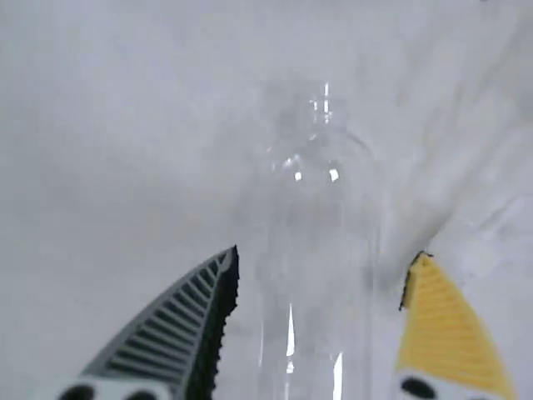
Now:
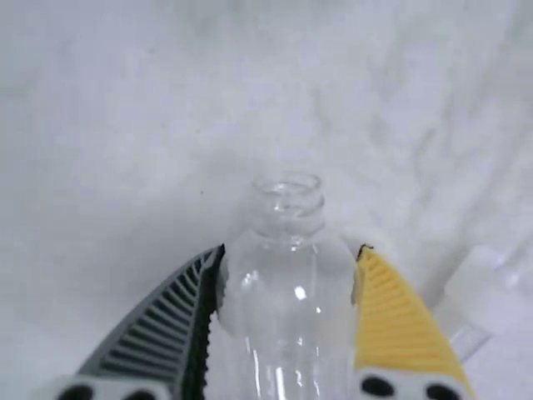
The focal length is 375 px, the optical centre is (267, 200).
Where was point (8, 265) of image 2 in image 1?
[62, 149]
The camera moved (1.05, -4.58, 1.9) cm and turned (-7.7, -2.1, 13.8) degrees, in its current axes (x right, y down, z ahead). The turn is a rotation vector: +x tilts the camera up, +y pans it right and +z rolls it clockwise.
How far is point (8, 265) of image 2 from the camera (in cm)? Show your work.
In image 1: (62, 149)
Lens distortion: small
Without the rotation = (62, 149) rotated by (7.7, 2.1, -13.8) degrees = (64, 148)
Disparity in y = 148 - 265 = -117 px
Pixels from centre = 148 - 200 = -52 px
Depth = (focal length * move down - pixels from centre * move ahead) / disparity = (375 * (-4.58) - (-52) * 1.9) / (-117) = (-1717.5 - (-98.8)) / (-117) = -1618.7 / (-117) = 13.8 cm
